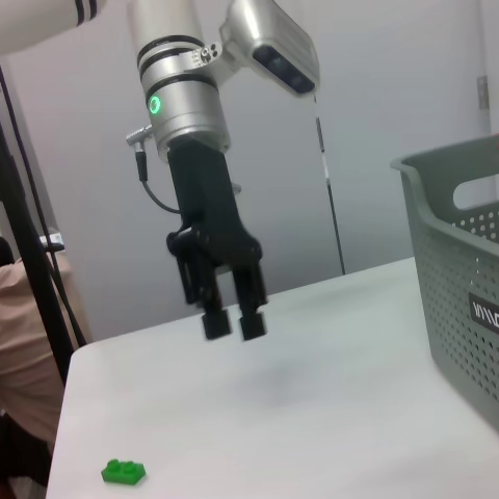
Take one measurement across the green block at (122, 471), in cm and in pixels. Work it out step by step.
Physical size ≈ 3.4 cm
Edges: (103, 469), (145, 475)
Apparent size = sqrt((145 - 103)^2 + (475 - 469)^2) = 42 px
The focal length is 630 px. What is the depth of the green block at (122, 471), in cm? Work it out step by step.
Depth = focal length * physical size / apparent size = 630 * 3.4 / 42 = 51.0 cm
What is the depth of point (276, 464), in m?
0.497
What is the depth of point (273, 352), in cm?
68.8
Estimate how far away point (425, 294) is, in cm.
55.3
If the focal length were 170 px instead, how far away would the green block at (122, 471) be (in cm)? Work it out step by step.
Depth = focal length * physical size / apparent size = 170 * 3.4 / 42 = 13.8 cm
